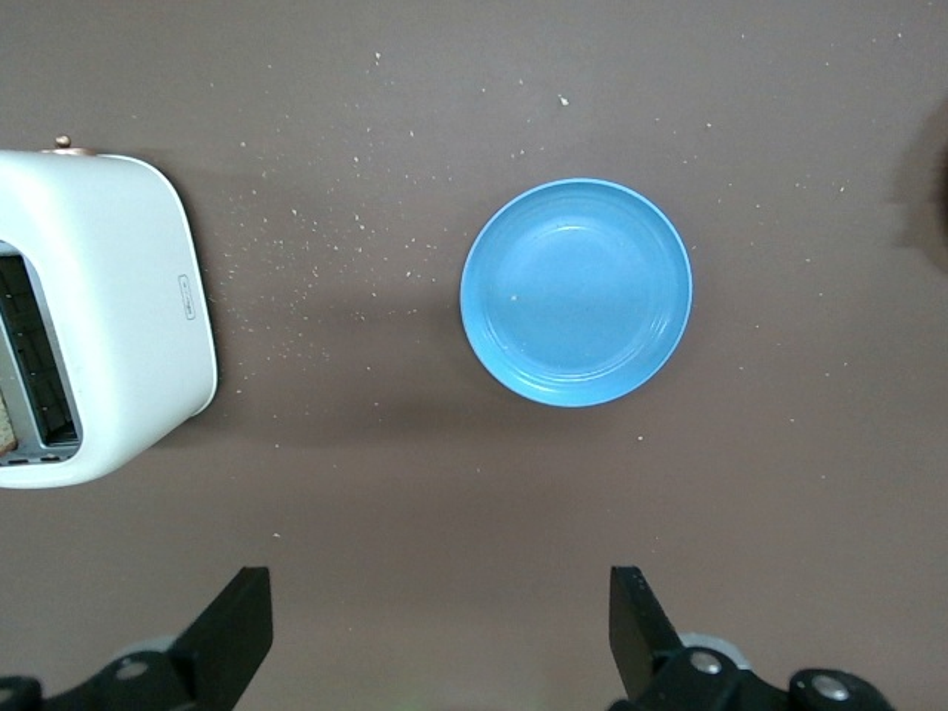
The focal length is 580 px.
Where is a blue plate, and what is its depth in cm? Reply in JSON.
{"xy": [576, 292], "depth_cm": 50.6}
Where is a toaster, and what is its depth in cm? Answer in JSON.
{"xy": [105, 356], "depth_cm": 37.5}
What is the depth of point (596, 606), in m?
0.612
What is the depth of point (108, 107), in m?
0.471
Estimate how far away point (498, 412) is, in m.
0.549
